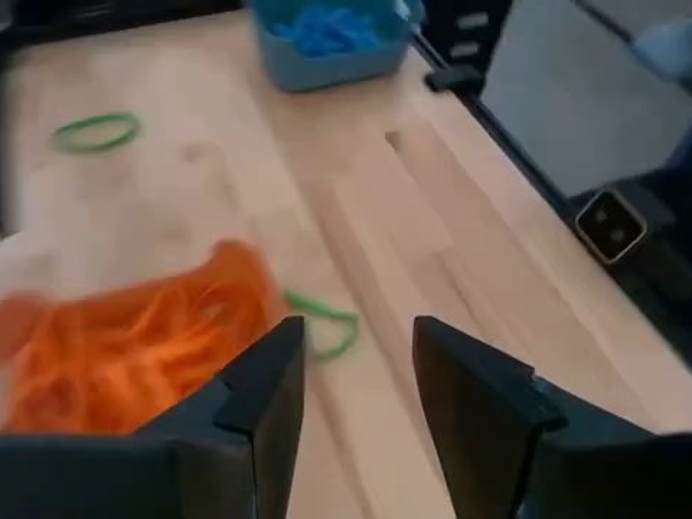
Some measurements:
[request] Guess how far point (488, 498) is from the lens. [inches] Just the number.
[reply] 2.9
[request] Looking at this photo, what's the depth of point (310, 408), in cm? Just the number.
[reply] 27.8
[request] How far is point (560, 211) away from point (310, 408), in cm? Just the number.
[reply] 25.3
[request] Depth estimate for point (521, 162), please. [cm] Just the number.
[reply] 41.2
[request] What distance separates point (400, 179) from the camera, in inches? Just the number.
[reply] 15.4
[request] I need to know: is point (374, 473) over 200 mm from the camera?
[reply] yes
